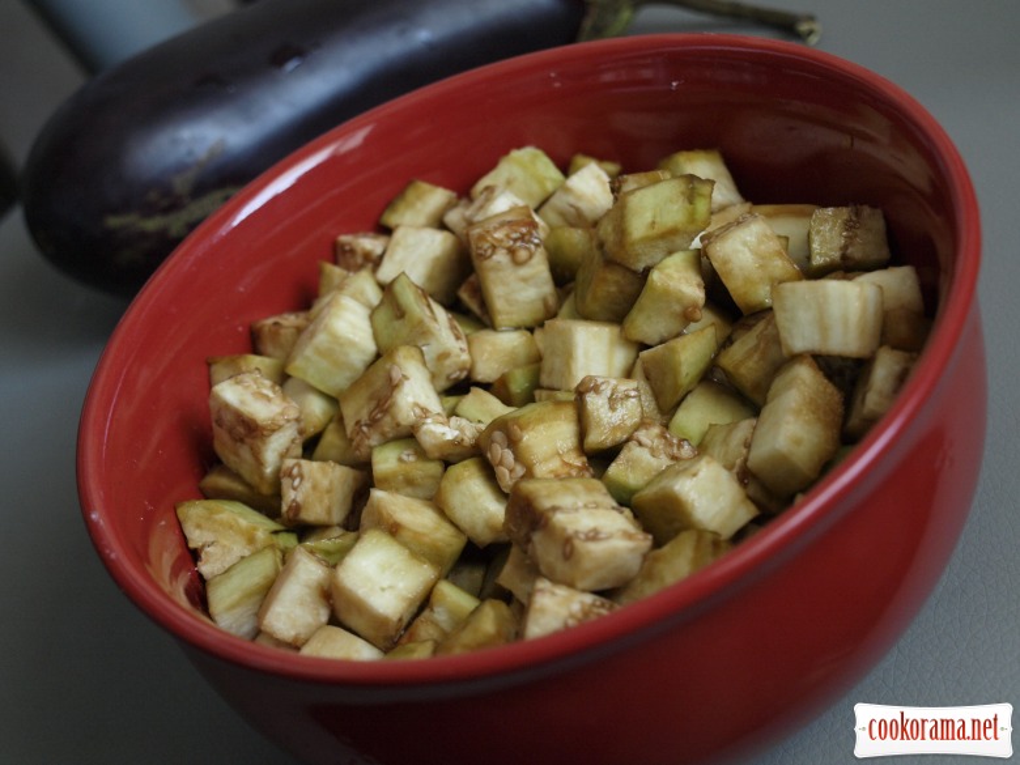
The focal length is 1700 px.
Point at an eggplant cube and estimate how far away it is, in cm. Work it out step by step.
Pixel: (576, 532)
Endpoints: (510, 497), (640, 566)
Size in the image = sqrt((640 - 510)**2 + (566 - 497)**2) = 147 px
Physical size ~ 3.2 cm
Depth = focal length * physical size / size in the image = 1700 * 3.2 / 147 = 37.0 cm
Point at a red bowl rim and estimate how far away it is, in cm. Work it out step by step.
Pixel: (646, 608)
Endpoints: (123, 589), (973, 229)
Size in the image = sqrt((973 - 123)**2 + (589 - 229)**2) = 923 px
Physical size ~ 19.1 cm
Depth = focal length * physical size / size in the image = 1700 * 19.1 / 923 = 35.2 cm
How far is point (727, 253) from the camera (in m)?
0.429
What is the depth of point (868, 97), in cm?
43.8
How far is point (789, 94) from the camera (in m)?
0.470
